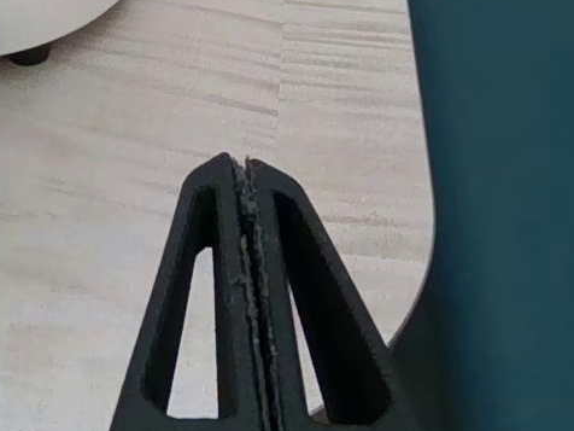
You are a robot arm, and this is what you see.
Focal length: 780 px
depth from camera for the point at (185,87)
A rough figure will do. 37cm
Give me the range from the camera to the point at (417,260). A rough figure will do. 33cm
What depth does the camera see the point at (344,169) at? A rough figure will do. 35cm
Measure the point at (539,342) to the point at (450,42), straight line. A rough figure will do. 37cm
